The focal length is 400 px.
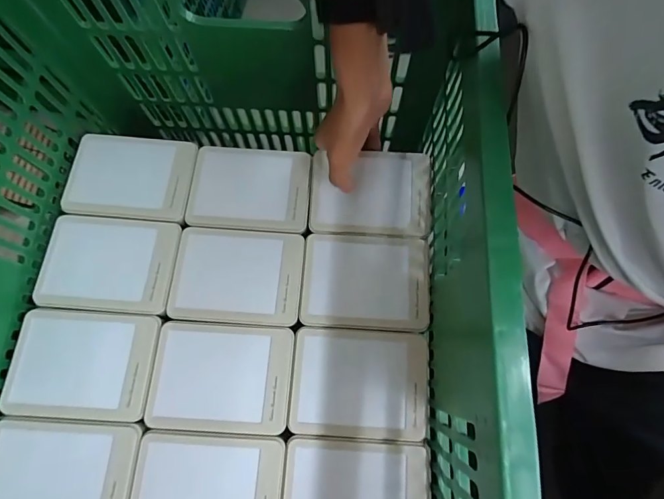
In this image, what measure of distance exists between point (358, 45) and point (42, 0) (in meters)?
0.341

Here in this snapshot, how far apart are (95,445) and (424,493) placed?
0.316 meters

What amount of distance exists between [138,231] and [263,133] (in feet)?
0.810

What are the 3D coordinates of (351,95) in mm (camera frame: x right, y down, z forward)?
(18, -141, 367)

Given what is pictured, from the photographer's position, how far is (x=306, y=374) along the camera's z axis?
41.7 cm

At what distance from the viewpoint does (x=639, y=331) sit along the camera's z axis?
40.2 cm

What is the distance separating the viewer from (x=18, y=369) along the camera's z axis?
41.8 centimetres

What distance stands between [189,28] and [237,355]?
353 mm

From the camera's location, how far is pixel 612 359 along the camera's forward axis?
446mm

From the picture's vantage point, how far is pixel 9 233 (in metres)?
0.416

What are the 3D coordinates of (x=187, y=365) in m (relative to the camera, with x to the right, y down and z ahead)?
(-0.148, 0.118, 0.422)

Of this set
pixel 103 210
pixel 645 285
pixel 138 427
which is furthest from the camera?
pixel 103 210

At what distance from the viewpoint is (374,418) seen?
1.321ft

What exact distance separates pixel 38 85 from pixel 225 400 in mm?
383

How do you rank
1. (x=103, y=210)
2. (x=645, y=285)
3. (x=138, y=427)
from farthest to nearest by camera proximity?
(x=103, y=210) → (x=138, y=427) → (x=645, y=285)

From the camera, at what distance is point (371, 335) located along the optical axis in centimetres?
42.4

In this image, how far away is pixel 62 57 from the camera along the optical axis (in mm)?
498

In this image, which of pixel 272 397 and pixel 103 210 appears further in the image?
pixel 103 210

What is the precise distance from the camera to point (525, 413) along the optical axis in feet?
0.800

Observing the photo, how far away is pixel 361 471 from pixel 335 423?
0.161 feet

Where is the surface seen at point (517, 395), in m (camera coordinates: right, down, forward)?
(0.115, 0.090, 0.248)

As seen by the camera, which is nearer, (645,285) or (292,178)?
(645,285)
